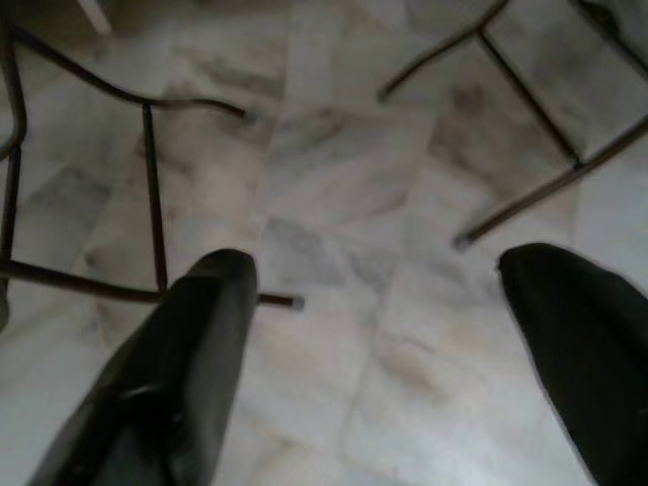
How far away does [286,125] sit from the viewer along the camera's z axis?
0.883 metres

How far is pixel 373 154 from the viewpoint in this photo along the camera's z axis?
0.839 metres

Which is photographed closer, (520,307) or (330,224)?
(520,307)

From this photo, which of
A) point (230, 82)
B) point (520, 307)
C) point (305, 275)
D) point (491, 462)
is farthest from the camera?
point (230, 82)

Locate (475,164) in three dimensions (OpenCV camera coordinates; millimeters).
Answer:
(309, -156, 826)

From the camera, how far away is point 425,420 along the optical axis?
641 mm

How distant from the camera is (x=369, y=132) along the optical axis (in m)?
0.860

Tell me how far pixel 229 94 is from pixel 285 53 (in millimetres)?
176

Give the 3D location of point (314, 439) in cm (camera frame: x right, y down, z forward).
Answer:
(-1.6, 31.5, 64.0)

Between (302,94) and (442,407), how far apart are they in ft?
2.280

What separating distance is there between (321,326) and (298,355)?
64mm

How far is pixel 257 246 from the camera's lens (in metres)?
0.779

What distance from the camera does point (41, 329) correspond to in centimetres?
77.7

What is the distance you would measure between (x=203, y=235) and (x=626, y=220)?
2.670 ft

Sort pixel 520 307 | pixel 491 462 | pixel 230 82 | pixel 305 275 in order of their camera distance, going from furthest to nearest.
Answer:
pixel 230 82 > pixel 305 275 > pixel 491 462 > pixel 520 307

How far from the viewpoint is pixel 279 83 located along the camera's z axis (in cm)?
92.8

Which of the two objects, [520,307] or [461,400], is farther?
[461,400]

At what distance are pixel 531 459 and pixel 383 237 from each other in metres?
0.425

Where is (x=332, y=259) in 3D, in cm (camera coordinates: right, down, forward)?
(1.6, 3.6, 76.2)

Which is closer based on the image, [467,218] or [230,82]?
[467,218]

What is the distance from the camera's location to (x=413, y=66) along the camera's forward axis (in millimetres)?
908

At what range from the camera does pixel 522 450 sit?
2.022ft

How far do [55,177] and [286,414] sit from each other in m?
0.708
